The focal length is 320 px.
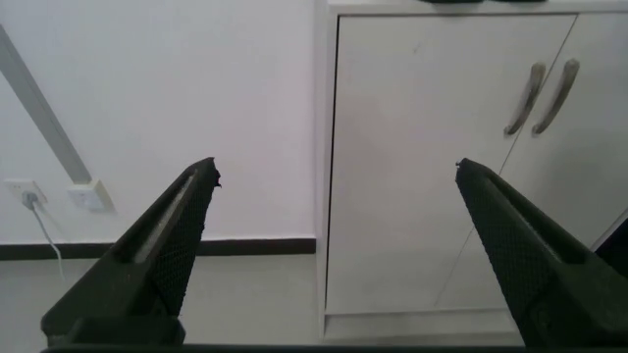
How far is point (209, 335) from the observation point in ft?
2.28

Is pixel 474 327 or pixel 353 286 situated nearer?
pixel 353 286

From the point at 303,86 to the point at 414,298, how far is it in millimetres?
455

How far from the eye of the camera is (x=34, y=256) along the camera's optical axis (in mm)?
787

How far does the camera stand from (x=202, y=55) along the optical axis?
52.4cm

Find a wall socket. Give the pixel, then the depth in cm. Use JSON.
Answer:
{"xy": [25, 191], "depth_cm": 67.0}

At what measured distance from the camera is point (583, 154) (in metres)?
0.39

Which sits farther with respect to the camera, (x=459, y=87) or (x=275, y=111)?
(x=275, y=111)

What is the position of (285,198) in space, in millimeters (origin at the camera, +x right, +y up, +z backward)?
(-61, -42, -722)

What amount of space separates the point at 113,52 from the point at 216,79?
0.17m

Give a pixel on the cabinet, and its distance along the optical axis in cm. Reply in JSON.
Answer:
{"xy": [422, 167], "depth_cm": 38.6}

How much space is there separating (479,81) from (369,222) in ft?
0.73

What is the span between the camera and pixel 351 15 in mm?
268

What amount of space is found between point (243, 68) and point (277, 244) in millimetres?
447

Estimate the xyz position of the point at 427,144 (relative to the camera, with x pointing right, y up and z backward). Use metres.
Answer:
(0.132, 0.041, -0.364)

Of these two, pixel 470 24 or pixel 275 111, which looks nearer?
pixel 470 24

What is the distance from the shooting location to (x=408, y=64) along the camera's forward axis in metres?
0.30

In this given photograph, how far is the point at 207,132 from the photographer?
61.1cm

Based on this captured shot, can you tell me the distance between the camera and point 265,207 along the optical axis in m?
0.74
